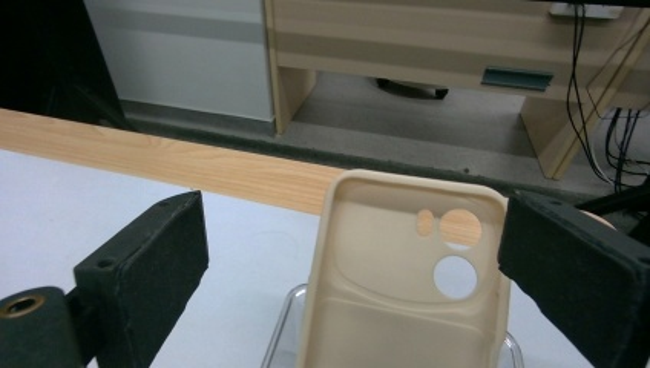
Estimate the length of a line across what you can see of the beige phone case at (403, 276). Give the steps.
Real size ~ 8.3 cm
Opposite edges: (311, 266), (509, 288)
Size in pixels = sqrt((509 - 311)**2 + (288 - 266)**2) = 199 px
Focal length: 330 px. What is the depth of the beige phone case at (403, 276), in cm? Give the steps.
Distance from the camera = focal length * real size / size in pixels = 330 * 8.3 / 199 = 13.8 cm
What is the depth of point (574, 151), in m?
1.257
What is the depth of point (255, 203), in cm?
30.3
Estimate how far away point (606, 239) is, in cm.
6.6
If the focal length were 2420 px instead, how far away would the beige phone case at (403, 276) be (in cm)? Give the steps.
Distance from the camera = focal length * real size / size in pixels = 2420 * 8.3 / 199 = 100.9 cm
